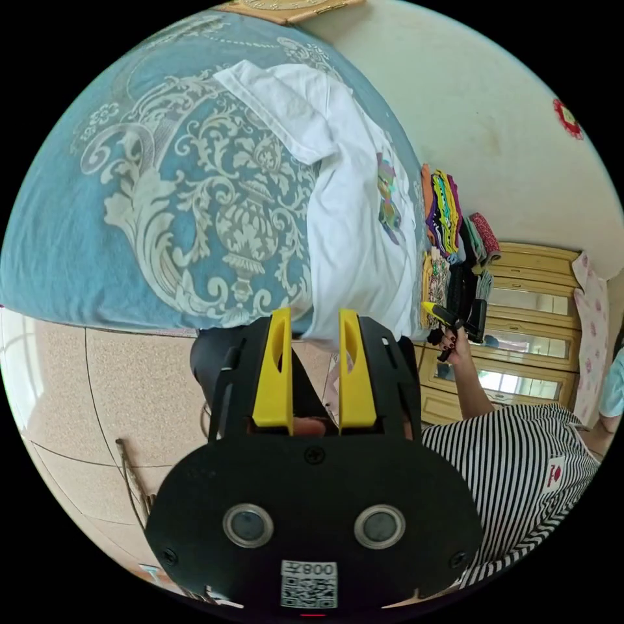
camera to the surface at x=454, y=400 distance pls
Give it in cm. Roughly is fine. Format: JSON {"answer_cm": 138}
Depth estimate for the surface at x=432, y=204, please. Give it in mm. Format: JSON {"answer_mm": 772}
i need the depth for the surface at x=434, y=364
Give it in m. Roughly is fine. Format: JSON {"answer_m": 1.64}
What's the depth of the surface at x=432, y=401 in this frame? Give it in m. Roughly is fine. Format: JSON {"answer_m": 1.53}
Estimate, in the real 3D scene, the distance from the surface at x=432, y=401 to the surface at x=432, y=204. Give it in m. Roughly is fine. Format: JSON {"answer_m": 1.75}
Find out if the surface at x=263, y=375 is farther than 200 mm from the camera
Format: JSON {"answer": false}
